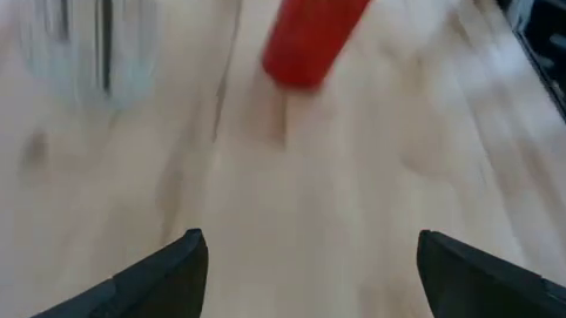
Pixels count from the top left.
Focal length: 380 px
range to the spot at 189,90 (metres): 0.24
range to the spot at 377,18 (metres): 0.40
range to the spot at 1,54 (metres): 0.21
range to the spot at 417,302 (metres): 0.21
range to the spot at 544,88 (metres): 0.45
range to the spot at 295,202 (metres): 0.22
